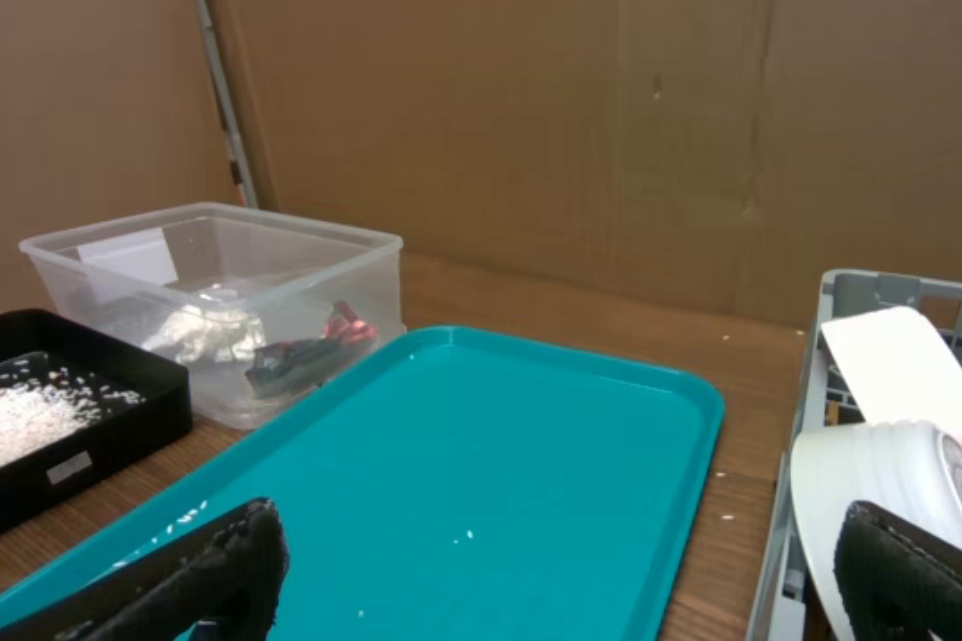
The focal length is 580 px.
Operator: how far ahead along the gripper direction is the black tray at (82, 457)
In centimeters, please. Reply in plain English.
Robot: In the pointing direction, the distance still to close between the jaws and the black tray at (82, 457) is 22.7 cm.
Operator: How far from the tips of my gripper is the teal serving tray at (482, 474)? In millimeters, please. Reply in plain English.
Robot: The teal serving tray at (482, 474) is located 306 mm from the end effector's fingertips.
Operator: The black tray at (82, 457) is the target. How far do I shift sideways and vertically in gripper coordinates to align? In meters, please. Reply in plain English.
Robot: To line the gripper up with the black tray at (82, 457) in its own frame, it should move 0.310 m left and 0.165 m down.
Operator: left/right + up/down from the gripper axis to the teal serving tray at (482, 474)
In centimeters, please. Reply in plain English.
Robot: To center the teal serving tray at (482, 474) on the tool axis, the gripper moves 5.3 cm left and 18.4 cm down.
